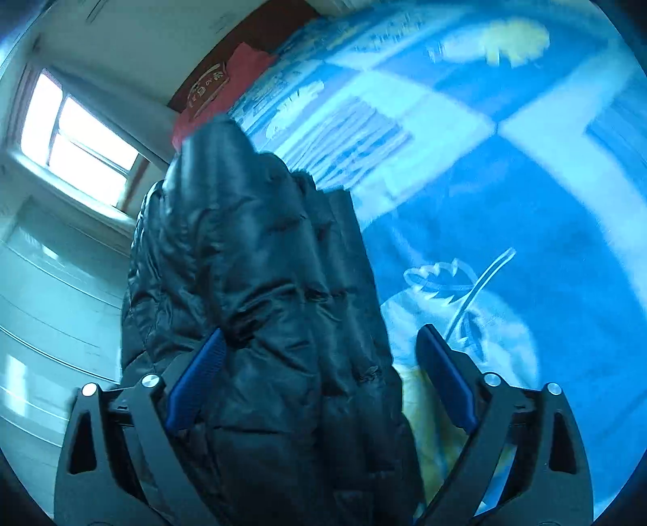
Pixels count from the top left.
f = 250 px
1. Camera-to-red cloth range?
1.024 m
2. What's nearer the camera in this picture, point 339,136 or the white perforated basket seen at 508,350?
I can't spot any white perforated basket.
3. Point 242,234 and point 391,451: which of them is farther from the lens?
point 242,234
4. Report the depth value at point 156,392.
0.058 m
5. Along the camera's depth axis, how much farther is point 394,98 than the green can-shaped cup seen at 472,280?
There isn't a green can-shaped cup in this view.
